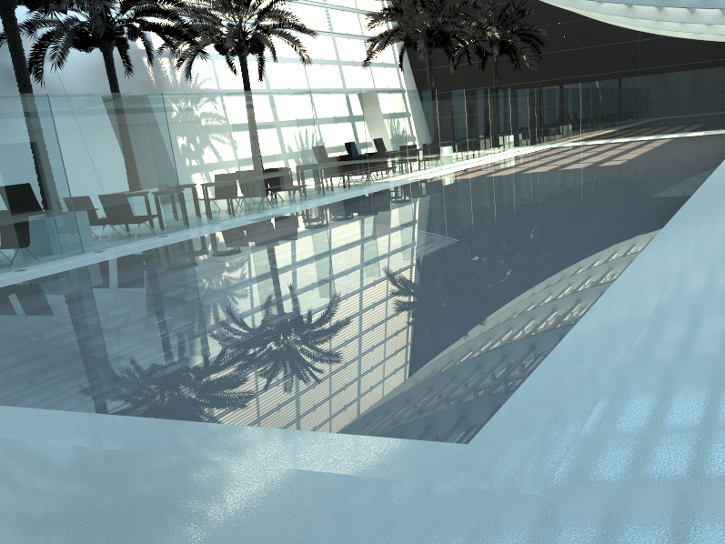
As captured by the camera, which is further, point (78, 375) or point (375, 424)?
point (78, 375)

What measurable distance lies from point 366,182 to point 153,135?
8.88m

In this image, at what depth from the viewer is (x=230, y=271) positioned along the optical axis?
36.1 ft

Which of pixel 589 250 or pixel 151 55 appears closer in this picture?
pixel 589 250

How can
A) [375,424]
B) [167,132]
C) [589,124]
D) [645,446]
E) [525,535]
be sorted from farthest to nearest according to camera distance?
[589,124]
[167,132]
[375,424]
[645,446]
[525,535]

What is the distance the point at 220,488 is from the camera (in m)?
3.82

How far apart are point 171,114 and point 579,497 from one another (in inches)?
583

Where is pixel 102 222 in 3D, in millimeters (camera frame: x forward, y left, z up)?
(14929, 4690, 851)

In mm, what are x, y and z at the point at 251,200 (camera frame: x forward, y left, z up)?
(19013, 2550, 1598)

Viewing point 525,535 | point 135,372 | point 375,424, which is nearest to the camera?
point 525,535

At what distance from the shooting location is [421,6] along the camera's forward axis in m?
30.5

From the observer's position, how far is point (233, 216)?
18.4m

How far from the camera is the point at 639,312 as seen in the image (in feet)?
20.9

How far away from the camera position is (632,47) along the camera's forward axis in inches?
1522

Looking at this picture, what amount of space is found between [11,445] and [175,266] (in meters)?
7.40

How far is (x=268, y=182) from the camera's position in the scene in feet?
64.5

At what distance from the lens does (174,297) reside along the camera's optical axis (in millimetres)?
9447

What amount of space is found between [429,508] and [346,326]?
3843mm

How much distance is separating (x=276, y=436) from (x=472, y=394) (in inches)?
49.7

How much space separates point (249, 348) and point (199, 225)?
1105cm

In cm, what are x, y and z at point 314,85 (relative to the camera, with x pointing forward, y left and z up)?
(3475, 195, 758)

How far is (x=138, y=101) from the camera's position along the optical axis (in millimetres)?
15941

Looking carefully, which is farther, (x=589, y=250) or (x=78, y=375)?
(x=589, y=250)
